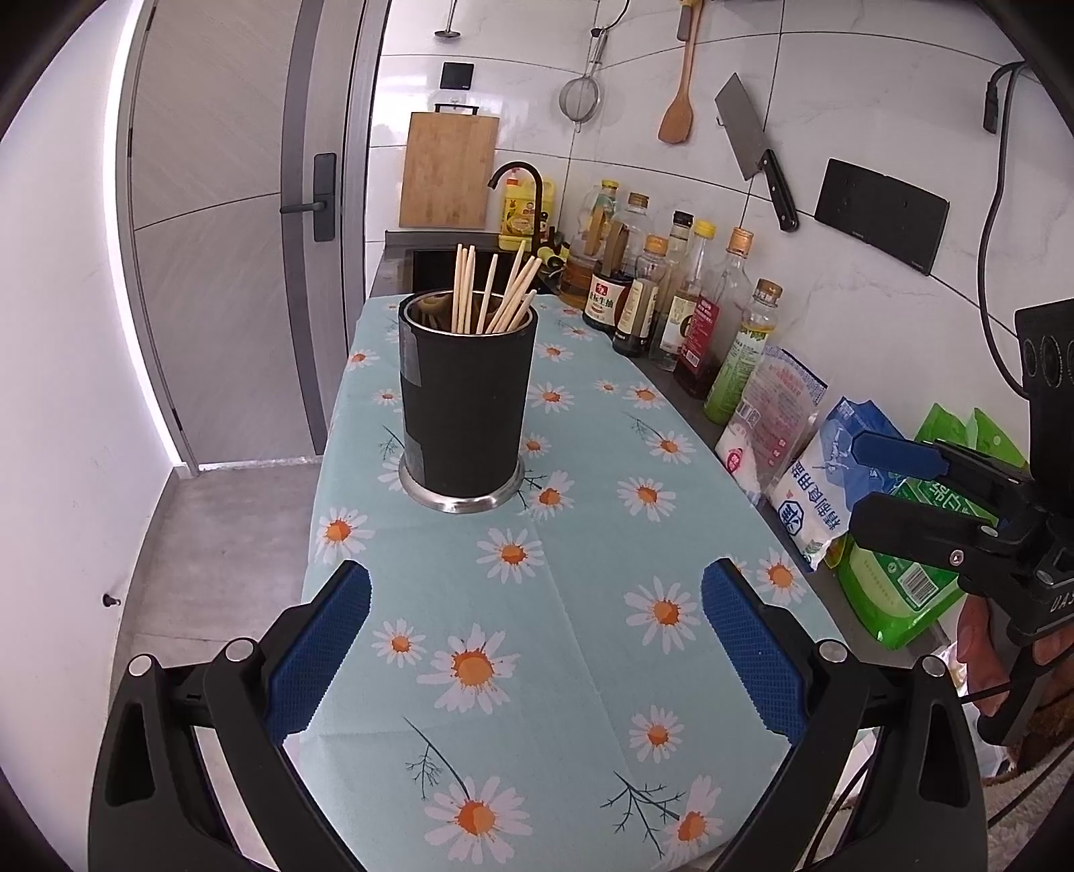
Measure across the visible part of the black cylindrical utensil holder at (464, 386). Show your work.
Real size ≈ 9.7 cm
Edge pixels: (403, 398), (524, 409)
Size in the image = √((524 − 403)² + (409 − 398)²) = 121 px
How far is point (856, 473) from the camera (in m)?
0.320
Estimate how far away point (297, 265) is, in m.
1.047
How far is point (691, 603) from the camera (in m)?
0.312
